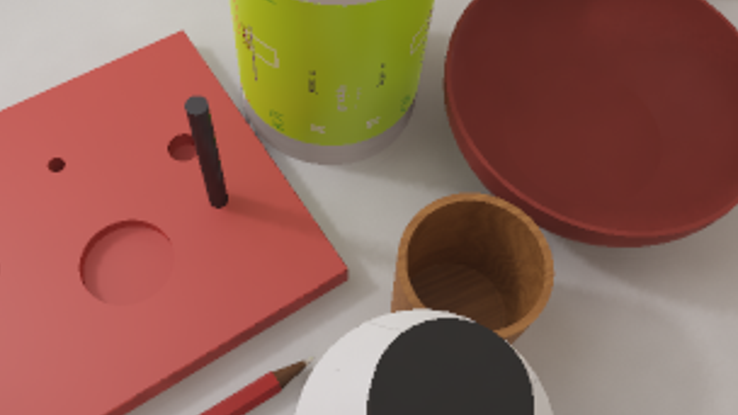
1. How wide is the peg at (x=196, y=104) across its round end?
approximately 7 millimeters
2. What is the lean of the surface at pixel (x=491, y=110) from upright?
approximately 61°
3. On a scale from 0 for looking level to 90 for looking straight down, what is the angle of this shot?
approximately 64°
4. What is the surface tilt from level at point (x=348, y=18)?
approximately 90°
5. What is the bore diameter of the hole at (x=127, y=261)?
approximately 31 millimeters
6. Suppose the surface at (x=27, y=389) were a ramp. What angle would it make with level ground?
approximately 0°
